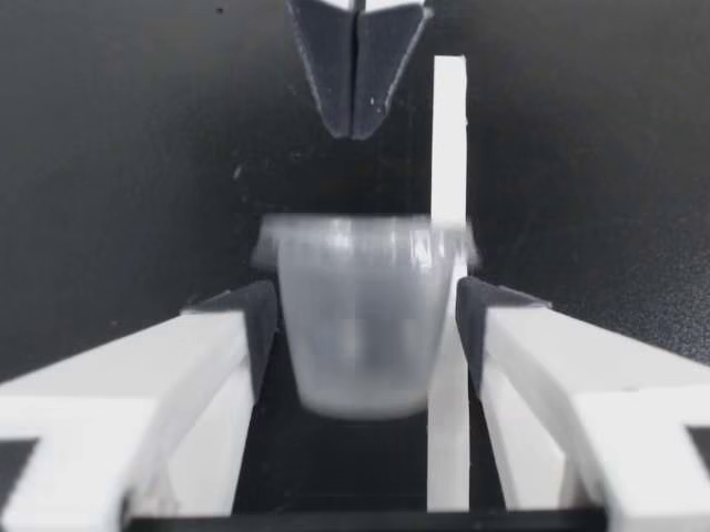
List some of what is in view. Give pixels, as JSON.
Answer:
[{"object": "cup", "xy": [361, 321]}]

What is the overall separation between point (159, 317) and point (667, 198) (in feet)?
0.409

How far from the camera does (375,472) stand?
149 mm

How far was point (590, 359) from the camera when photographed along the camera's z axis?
7.7cm

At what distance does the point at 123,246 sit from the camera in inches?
6.69

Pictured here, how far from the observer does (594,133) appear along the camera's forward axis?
180 mm

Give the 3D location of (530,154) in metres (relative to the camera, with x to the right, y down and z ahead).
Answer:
(0.039, -0.027, 0.179)

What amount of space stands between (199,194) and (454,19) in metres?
0.085

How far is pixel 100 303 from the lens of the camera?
0.539ft

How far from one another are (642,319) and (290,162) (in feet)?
0.304

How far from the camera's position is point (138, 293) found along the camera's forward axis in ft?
0.541

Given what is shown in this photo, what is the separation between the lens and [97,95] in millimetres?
186

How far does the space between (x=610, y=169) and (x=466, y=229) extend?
1.59 inches

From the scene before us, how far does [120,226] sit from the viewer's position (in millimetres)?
172

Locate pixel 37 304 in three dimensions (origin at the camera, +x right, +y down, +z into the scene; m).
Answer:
(-0.079, 0.010, 0.164)
